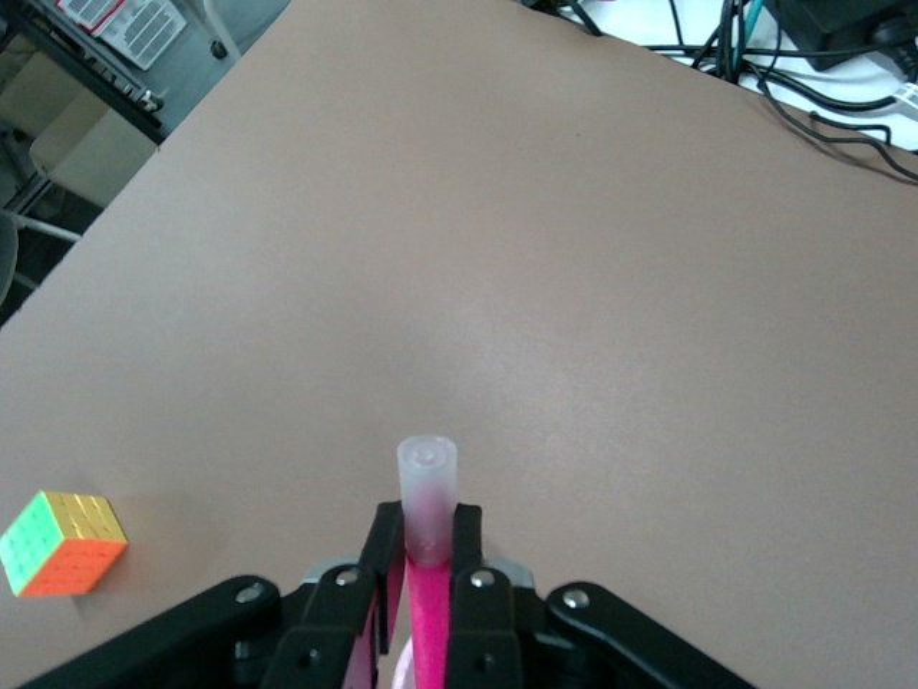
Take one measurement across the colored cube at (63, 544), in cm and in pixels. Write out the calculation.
Real size ≈ 8.4 cm
Edge pixels: (63, 493), (63, 594)
Size in the image = 594 - 493 = 101 px
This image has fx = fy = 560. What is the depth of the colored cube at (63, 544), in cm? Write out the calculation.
Distance from the camera = focal length × real size / size in the image = 560 × 8.4 / 101 = 46.6 cm
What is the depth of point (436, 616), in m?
0.166
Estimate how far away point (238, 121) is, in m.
0.639
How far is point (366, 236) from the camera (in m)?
0.503
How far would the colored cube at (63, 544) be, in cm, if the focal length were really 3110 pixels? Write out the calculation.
Distance from the camera = focal length × real size / size in the image = 3110 × 8.4 / 101 = 258.7 cm
